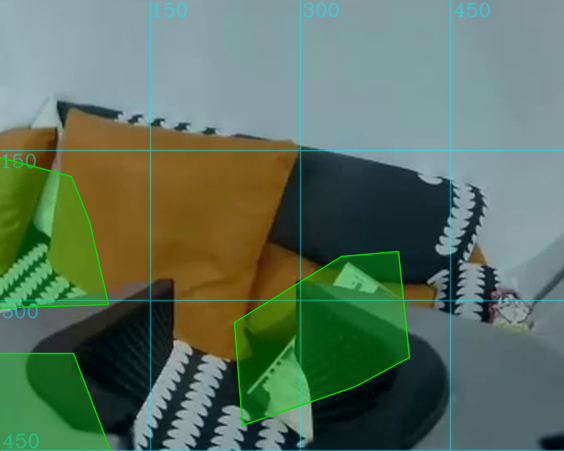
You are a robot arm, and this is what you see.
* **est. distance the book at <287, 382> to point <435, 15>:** 0.586 m
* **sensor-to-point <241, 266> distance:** 0.405 m
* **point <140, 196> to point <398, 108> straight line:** 0.467 m
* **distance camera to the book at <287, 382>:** 0.381 m
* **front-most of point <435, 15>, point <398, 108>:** Point <435, 15>
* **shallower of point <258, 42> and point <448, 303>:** Point <258, 42>
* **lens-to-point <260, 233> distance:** 0.403 m
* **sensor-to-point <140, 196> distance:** 0.391 m
